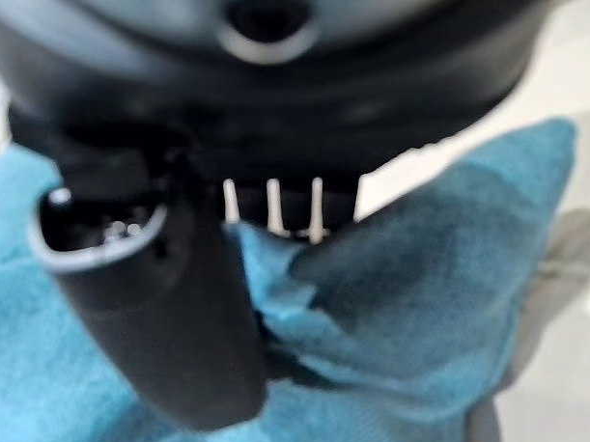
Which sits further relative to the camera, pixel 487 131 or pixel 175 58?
pixel 487 131

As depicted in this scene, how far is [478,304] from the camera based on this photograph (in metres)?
0.097

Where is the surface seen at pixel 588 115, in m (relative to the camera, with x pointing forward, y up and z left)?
(0.139, 0.049, -0.137)

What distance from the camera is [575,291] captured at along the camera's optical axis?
0.403ft

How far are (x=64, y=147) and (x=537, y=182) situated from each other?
5.66 inches

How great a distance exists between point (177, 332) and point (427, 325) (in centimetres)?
7.7

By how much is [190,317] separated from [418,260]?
0.246ft

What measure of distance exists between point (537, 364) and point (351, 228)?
0.099 metres

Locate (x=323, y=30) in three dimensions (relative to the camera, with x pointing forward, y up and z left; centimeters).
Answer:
(4.0, 2.5, -0.4)

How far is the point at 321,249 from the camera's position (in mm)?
99

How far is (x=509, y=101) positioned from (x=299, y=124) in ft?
0.561

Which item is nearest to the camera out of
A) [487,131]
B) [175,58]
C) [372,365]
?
[175,58]

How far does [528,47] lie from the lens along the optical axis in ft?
0.157

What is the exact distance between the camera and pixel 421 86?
0.047 metres

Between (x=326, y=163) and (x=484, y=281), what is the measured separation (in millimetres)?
73

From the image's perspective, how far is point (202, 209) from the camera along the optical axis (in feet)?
0.209

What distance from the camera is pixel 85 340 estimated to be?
100mm

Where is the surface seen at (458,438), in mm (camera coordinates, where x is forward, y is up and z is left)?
(111, -85, -64)

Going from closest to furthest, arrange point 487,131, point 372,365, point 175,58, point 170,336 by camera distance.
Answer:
point 175,58
point 170,336
point 372,365
point 487,131

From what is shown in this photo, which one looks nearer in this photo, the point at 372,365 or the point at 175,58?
the point at 175,58

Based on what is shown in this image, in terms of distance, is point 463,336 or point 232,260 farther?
point 463,336

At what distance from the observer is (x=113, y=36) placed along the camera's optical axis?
0.040 meters

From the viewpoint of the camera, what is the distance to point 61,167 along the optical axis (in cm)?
5.0
